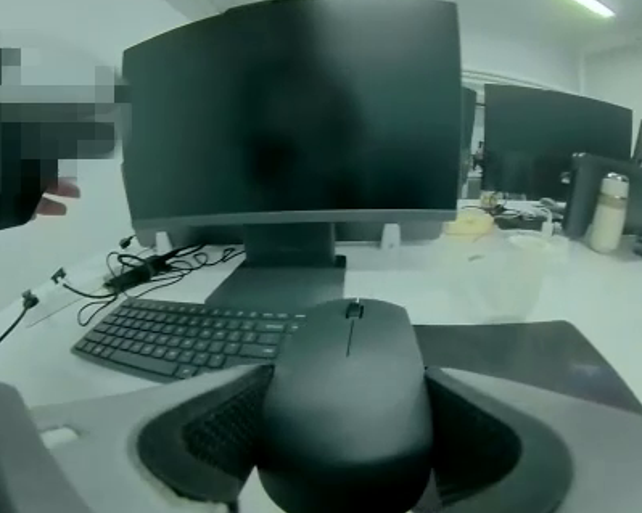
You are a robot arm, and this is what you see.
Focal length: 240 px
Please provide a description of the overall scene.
The scene shows a white desk in a bright room, with a large dark monitor standing behind a black keyboard. A black computer mouse is in the foreground between the gripper's jaws, and loose black cables lie on the left side of the desk. Further screens and a pale bottle are visible on the right, and part of a person's hand appears at the left edge.

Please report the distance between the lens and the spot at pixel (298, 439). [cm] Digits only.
8.0

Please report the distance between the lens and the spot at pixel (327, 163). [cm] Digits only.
31.0

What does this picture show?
The picture shows a close view of an office desk with computer equipment, seen from a camera mounted on a gripper.

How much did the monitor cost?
The photo does not reveal its price.

